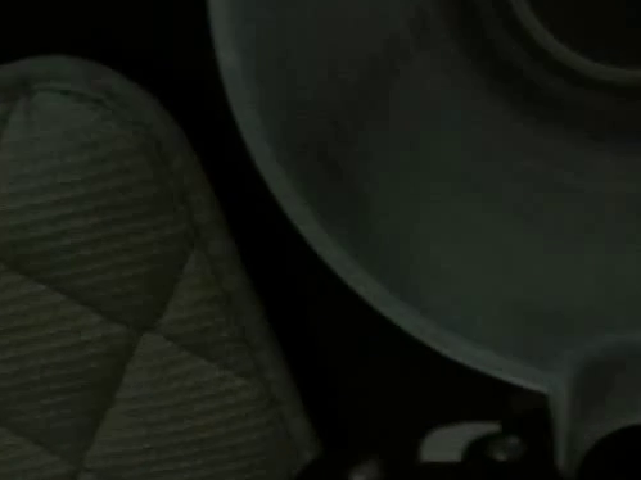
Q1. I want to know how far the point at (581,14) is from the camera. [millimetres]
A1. 223 mm

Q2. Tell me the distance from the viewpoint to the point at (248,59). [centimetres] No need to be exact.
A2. 14 cm

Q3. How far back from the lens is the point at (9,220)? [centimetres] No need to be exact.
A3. 28 cm

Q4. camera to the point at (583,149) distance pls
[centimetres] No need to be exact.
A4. 21 cm

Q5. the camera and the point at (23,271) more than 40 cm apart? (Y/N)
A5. N

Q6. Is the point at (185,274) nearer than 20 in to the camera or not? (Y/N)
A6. Y

